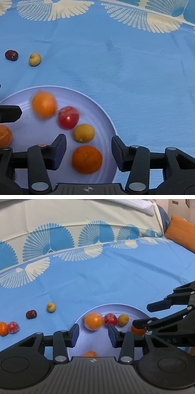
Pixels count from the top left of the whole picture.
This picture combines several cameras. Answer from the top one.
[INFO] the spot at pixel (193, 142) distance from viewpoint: 0.229 meters
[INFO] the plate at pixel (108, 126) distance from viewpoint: 0.216 meters
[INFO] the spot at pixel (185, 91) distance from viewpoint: 0.296 meters
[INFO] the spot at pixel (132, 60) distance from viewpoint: 0.337 meters
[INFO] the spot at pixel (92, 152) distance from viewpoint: 0.184 meters
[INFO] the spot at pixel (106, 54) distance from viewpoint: 0.340 meters
